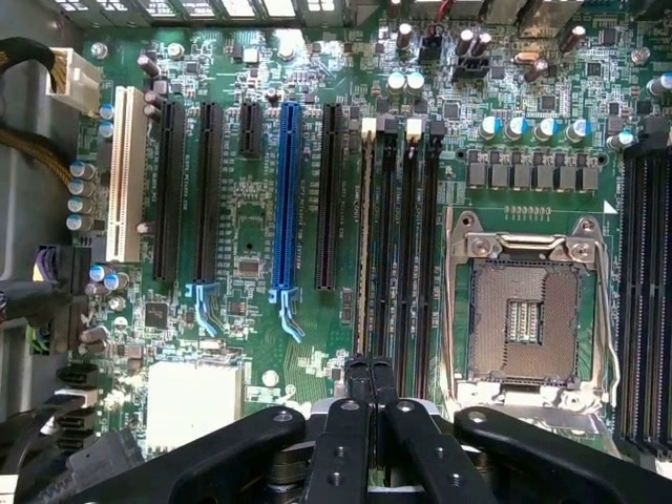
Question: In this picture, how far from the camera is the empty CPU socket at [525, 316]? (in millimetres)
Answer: 196mm

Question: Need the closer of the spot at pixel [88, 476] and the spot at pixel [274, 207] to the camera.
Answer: the spot at pixel [88, 476]

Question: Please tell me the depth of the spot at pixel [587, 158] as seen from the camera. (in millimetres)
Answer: 196mm

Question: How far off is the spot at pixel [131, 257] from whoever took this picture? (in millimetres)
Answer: 205mm

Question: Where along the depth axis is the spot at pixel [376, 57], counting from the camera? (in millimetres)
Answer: 205mm

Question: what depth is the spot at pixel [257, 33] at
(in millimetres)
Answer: 210mm

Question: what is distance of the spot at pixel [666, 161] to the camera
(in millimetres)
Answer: 189mm

